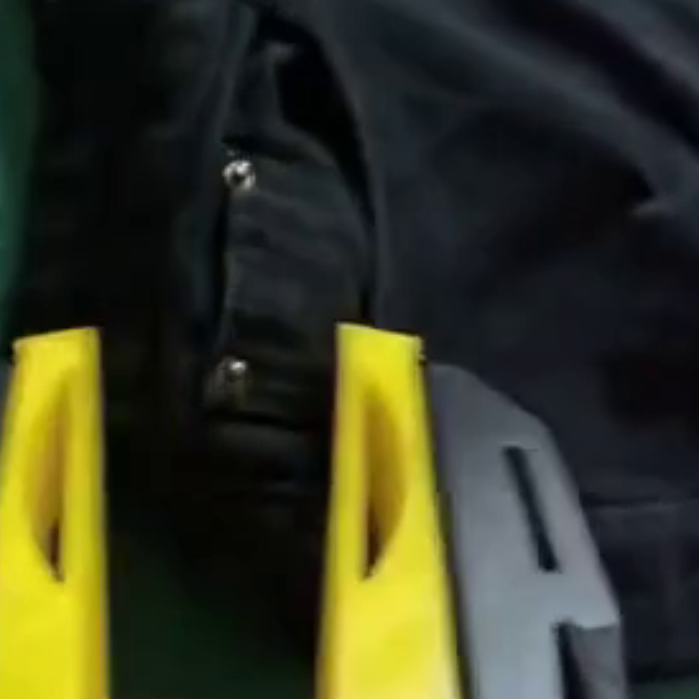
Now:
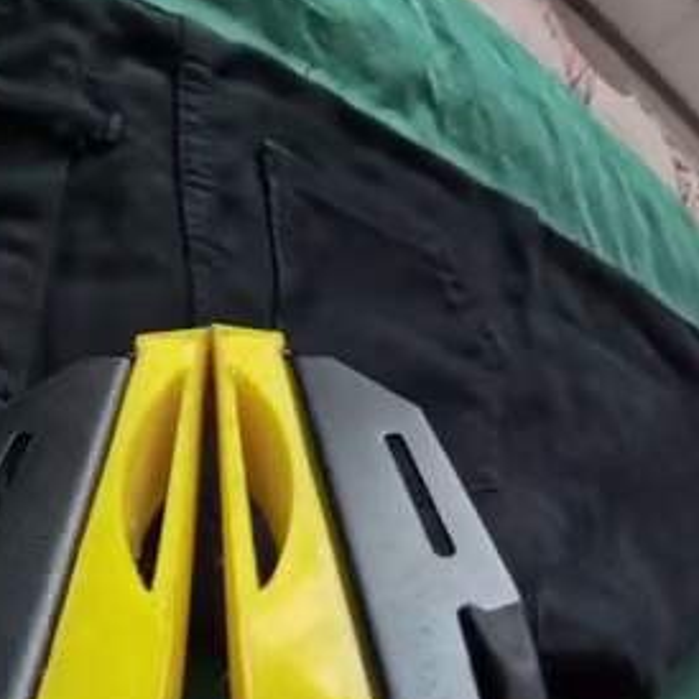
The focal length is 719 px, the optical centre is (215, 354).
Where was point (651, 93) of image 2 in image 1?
out of view
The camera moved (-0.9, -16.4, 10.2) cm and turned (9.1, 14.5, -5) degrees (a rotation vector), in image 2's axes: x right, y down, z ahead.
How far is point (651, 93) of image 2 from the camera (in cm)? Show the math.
Same point in image 1: out of view, so can't triangulate
Estimated depth ≈ 212.2 cm
